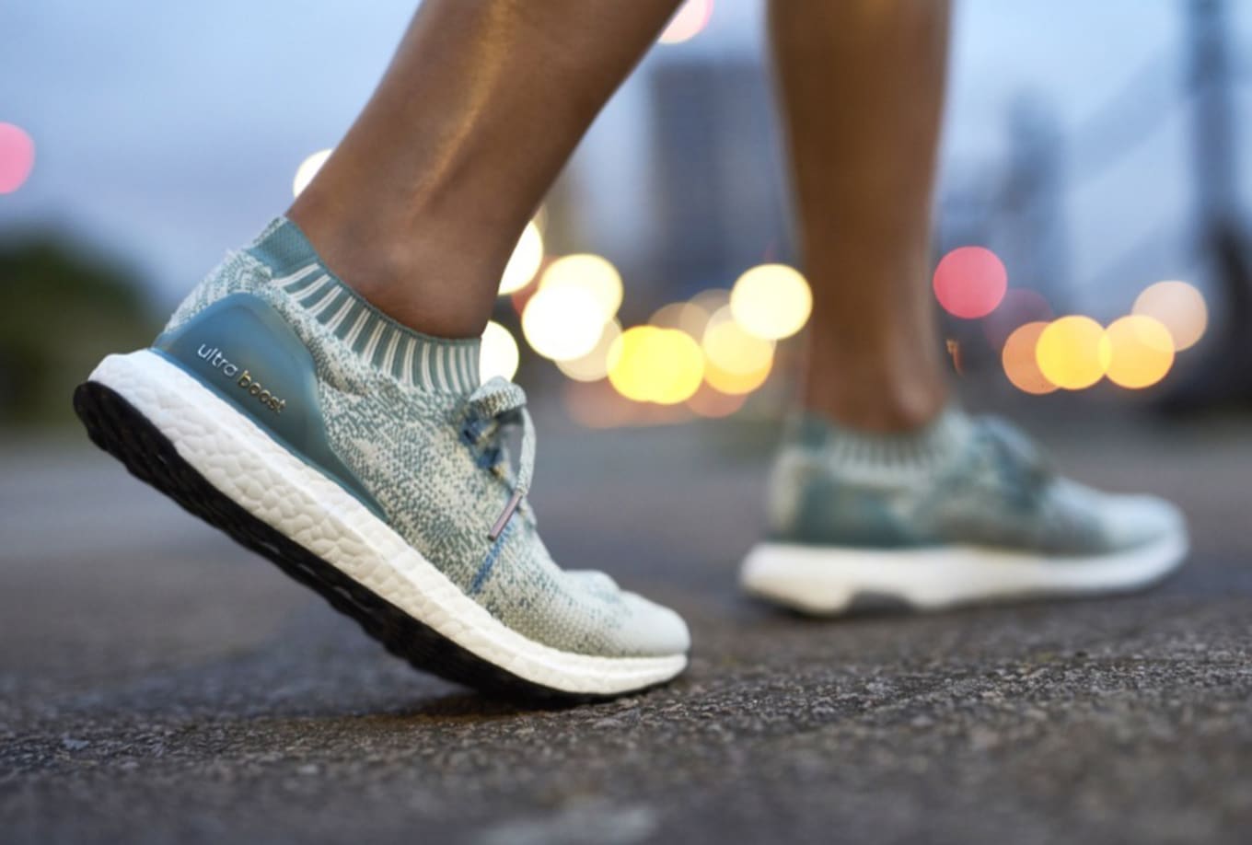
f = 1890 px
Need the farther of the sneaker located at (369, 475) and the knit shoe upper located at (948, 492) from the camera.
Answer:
The knit shoe upper.
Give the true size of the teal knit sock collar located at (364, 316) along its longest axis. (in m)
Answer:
Approx. 0.107 metres.
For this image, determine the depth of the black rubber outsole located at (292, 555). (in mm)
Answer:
Approx. 753 millimetres.
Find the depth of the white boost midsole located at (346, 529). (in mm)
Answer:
Approx. 749 millimetres.
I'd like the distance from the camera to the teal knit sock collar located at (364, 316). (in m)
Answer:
Approx. 0.778 metres.
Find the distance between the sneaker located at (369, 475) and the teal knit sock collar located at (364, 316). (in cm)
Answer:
Approx. 6.6 centimetres.
